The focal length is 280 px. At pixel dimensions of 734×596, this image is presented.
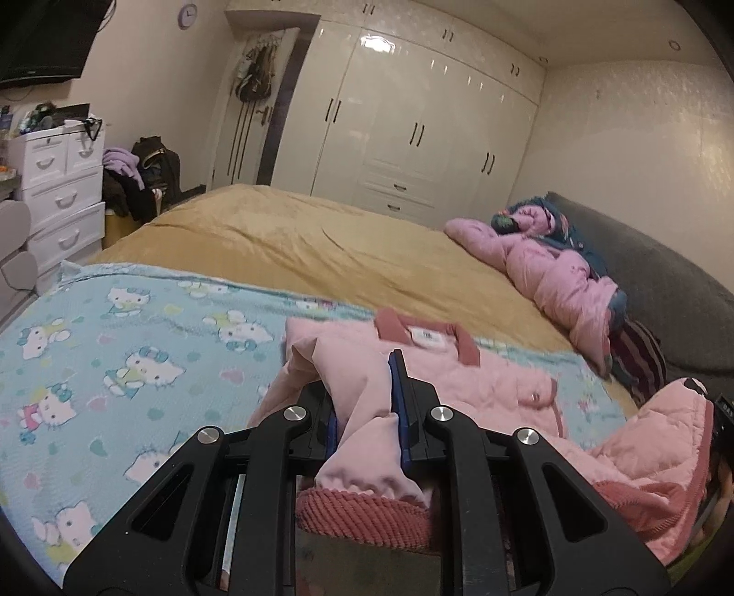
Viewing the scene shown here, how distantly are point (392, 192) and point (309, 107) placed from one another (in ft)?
3.712

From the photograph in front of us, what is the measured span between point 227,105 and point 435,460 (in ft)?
11.389

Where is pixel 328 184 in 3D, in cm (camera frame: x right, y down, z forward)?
(-35.2, -99.3, 246.0)

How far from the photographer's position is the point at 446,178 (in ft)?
8.274

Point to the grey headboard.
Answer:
(665, 284)

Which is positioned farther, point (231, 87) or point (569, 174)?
point (231, 87)

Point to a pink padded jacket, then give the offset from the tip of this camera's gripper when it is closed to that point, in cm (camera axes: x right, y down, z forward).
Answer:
(482, 372), offset (19.3, 9.8, 29.8)

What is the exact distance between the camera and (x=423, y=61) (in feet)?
6.299

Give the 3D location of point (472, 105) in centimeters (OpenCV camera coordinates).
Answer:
(102.8, -180.9, 215.5)

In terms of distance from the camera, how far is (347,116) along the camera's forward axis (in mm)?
2156

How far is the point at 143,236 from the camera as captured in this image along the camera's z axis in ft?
2.009

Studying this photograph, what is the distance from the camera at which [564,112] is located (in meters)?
1.787

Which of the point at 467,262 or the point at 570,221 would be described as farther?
the point at 570,221

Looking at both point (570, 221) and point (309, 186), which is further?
point (309, 186)

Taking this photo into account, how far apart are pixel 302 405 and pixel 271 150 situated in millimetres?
2741

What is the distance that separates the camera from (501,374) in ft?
1.421

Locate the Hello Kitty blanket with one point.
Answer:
(115, 349)

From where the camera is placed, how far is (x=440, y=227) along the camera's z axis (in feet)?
9.085

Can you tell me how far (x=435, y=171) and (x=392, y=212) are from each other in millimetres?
596

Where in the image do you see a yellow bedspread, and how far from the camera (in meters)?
[321,239], 1.019 meters

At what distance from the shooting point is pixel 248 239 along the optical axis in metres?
0.803
